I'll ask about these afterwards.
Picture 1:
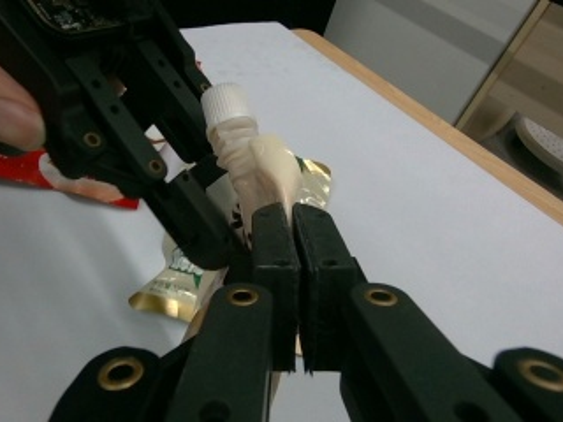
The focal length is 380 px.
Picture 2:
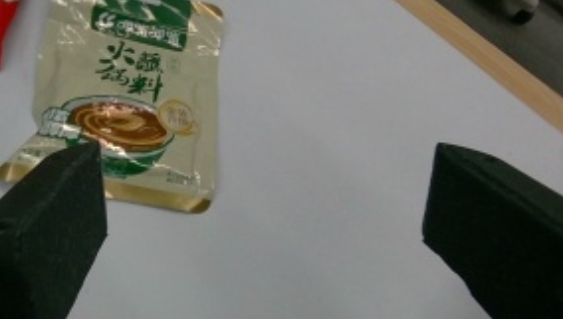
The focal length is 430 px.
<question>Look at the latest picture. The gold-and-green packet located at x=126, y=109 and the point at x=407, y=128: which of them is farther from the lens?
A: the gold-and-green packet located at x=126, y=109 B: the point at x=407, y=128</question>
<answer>B</answer>
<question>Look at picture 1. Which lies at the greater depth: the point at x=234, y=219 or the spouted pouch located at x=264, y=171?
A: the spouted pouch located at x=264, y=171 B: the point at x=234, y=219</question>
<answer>B</answer>
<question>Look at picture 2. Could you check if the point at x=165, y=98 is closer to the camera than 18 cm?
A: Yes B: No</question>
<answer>B</answer>
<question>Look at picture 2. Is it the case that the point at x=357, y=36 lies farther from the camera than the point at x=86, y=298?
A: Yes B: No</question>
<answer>A</answer>
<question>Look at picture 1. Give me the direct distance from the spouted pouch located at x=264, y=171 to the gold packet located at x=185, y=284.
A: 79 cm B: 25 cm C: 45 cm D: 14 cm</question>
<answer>D</answer>
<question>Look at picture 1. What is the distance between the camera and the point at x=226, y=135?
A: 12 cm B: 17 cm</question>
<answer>A</answer>
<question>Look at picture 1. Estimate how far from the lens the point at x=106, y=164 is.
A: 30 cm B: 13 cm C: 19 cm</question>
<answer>B</answer>
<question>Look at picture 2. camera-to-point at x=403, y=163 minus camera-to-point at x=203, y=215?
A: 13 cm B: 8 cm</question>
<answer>B</answer>
